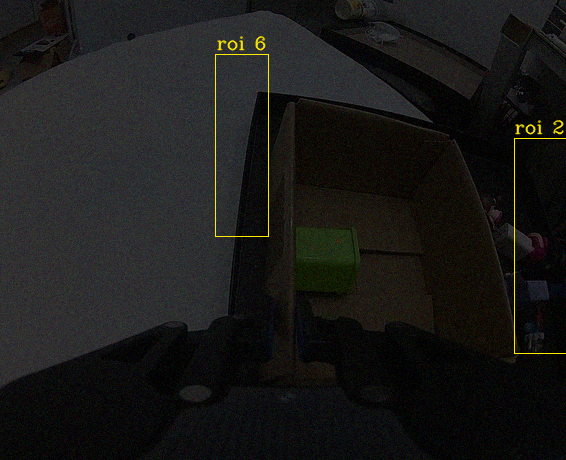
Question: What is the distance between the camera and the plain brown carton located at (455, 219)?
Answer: Close to 9.0 inches.

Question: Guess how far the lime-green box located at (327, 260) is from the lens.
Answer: About 8.3 inches.

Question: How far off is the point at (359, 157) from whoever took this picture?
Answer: Estimated at 10.5 inches.

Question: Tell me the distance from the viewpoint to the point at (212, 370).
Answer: The depth is 2.6 inches.

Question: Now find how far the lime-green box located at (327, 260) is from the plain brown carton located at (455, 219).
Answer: Around 4.6 inches.

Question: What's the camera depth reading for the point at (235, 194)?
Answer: It's 11.7 inches away.

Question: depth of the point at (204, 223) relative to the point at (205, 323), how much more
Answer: Around 1.9 inches, I think.

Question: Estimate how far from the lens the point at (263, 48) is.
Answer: 18.6 inches from the camera.

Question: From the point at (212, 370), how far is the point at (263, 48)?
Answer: About 21.1 inches.

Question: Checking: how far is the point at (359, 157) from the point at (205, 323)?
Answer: It comes to 7.6 inches.

